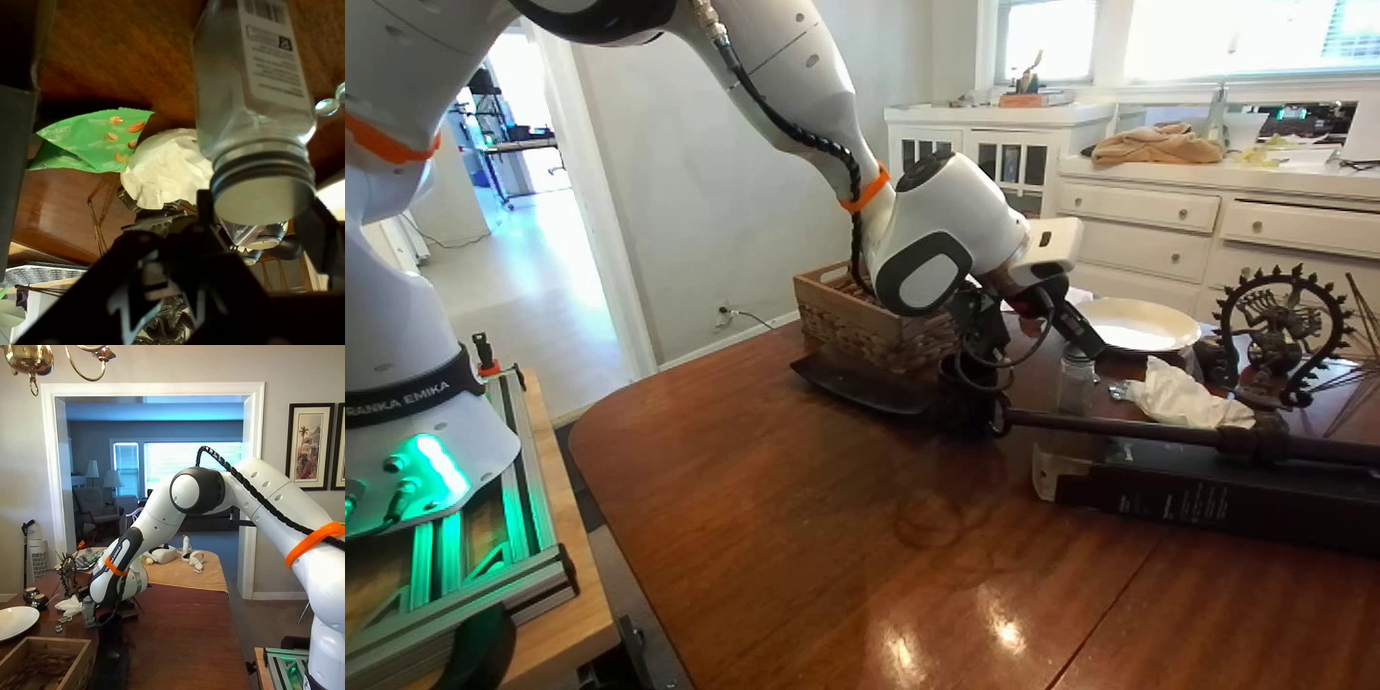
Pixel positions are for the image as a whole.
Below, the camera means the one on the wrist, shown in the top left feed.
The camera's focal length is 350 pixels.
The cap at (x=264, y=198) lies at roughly 14 centimeters from the camera.
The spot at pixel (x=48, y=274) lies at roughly 65 centimeters from the camera.
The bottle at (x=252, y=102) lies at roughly 14 centimeters from the camera.
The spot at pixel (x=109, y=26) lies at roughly 20 centimeters from the camera.
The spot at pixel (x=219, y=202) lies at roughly 15 centimeters from the camera.
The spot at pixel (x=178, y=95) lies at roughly 25 centimeters from the camera.
